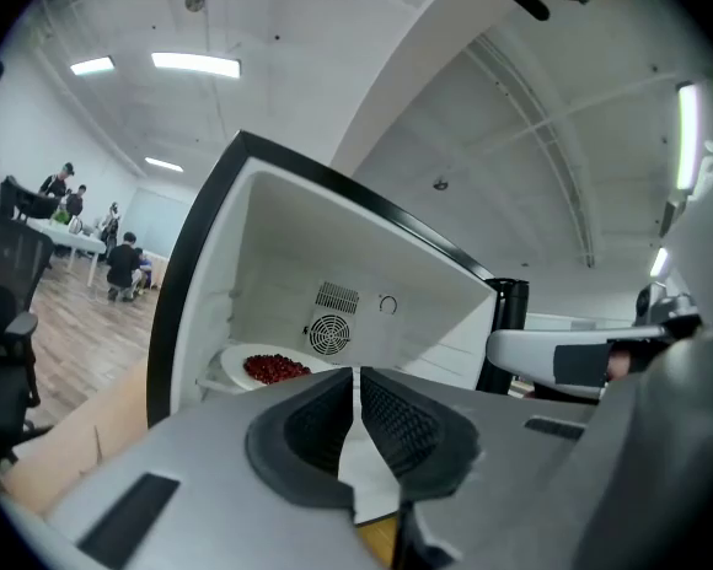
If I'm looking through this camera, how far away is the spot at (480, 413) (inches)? 2.0 in
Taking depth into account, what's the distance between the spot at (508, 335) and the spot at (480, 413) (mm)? 64 mm
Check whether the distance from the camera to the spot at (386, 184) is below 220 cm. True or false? false
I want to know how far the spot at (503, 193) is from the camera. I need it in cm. 233.2 cm
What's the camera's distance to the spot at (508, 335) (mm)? 92 mm
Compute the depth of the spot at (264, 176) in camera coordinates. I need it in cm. 12.5 cm
